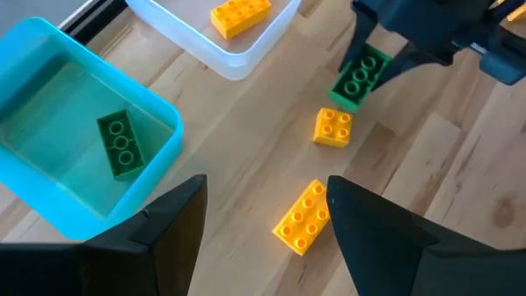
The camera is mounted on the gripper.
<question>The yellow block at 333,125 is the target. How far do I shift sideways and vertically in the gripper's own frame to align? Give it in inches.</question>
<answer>The alignment correction needed for the yellow block at 333,125 in the gripper's own frame is 3.1 in right and 1.2 in down.</answer>
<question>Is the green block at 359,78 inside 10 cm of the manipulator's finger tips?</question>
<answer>No.</answer>
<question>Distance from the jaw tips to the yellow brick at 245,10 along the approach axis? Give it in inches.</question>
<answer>The axial distance from the jaws to the yellow brick at 245,10 is 10.2 in.</answer>
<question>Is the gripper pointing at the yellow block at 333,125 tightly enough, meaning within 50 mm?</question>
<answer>No.</answer>
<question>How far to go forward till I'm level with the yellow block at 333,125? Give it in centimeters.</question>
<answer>The forward distance from the fingertips along the approach axis to the yellow block at 333,125 is 18.2 cm.</answer>
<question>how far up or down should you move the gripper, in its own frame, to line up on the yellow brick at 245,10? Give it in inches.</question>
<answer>In the gripper's own frame, the vertical correction needed to align with the yellow brick at 245,10 is 3.3 in up.</answer>
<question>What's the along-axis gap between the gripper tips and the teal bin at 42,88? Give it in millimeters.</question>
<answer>The teal bin at 42,88 lies ahead of the gripper tips, along the gripper axis, by 212 mm.</answer>
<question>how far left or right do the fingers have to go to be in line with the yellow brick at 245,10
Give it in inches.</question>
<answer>The off-center distance of the yellow brick at 245,10 from the gripper centerline is 0.5 in left.</answer>
